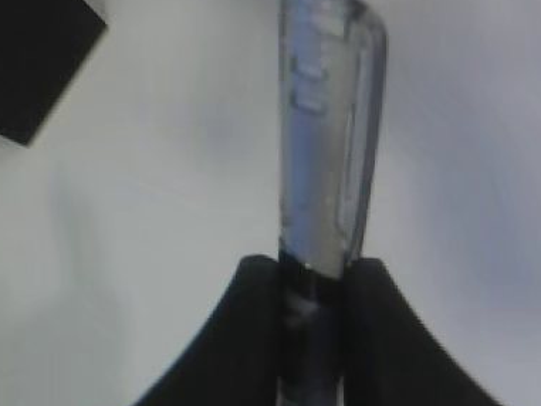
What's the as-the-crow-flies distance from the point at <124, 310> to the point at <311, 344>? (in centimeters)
approx. 22.6 centimetres

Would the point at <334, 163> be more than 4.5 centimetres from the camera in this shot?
yes

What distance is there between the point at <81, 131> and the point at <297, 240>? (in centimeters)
approx. 25.7 centimetres

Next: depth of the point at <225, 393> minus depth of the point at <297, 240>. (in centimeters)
approx. -2.6 centimetres

